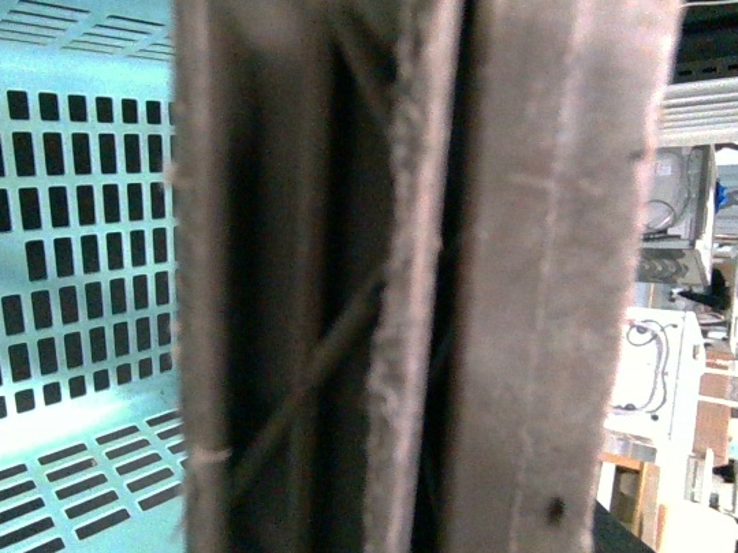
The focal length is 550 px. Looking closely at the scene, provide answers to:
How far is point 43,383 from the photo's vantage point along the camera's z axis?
285mm

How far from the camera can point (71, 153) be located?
270mm

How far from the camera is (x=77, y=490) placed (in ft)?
0.88

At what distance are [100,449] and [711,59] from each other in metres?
0.76

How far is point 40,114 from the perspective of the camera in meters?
0.25

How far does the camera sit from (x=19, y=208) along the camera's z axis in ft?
0.85

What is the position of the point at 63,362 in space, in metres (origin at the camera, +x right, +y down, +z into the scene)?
(-0.166, 0.047, 0.291)

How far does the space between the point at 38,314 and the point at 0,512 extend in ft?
0.31

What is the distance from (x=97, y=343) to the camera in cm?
30.3

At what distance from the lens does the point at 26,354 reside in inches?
10.85

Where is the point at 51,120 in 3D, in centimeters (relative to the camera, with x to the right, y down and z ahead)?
(-15.2, -7.5, 25.8)

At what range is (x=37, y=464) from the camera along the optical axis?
0.923ft

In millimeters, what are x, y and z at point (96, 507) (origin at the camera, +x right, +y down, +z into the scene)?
(-134, 113, 261)

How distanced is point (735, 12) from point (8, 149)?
74.2 cm

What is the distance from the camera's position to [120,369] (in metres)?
0.32
